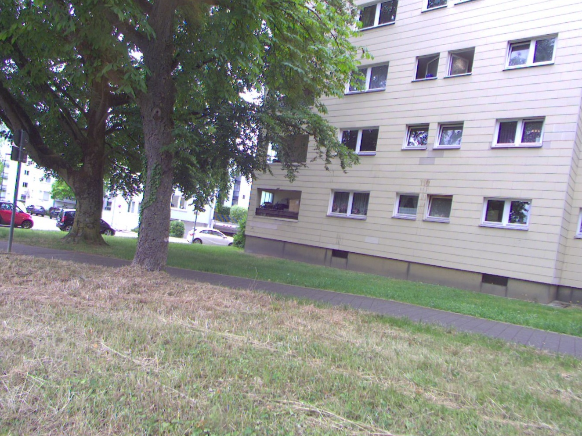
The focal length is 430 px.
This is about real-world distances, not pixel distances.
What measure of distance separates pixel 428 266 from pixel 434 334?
34.3ft

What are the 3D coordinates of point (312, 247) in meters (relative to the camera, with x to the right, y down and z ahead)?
(0.96, 1.30, 20.00)

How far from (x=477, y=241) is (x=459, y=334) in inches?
380

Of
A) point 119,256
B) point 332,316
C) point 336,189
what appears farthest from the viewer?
point 336,189

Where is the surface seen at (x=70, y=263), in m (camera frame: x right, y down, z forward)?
(-5.02, 0.99, 9.41)

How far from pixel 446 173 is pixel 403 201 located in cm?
210

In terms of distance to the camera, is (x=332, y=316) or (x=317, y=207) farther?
(x=317, y=207)

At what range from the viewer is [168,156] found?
7.79 metres

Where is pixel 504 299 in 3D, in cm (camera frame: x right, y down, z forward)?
(646, 243, 1376)

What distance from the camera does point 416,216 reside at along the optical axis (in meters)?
17.4

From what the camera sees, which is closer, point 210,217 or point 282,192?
point 282,192

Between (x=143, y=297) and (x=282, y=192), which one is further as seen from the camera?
(x=282, y=192)

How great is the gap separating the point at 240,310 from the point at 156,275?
2371 millimetres

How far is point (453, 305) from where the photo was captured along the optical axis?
1070cm

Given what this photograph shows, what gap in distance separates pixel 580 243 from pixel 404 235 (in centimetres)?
557

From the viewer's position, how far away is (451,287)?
16.2 metres

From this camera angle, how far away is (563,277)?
15502mm

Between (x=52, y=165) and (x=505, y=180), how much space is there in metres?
15.4

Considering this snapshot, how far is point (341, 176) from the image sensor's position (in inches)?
767

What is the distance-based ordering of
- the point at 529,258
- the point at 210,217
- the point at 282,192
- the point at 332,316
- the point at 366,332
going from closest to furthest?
1. the point at 366,332
2. the point at 332,316
3. the point at 529,258
4. the point at 282,192
5. the point at 210,217

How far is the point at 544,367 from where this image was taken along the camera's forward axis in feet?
18.0

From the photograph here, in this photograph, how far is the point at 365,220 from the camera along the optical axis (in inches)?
729

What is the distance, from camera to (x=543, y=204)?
48.5 feet
